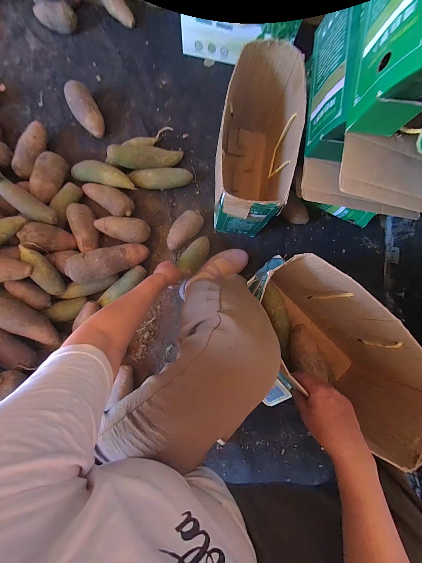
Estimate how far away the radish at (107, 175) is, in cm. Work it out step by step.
Edge pixels: (71, 172), (133, 183)
True size ≈ 19.3 cm
Size in the image = √((133 - 71)² + (183 - 172)²) = 63 px
Focal length ≈ 220 px
Distance = focal length · true size / size in the image = 220 · 19.3 / 63 = 67.4 cm
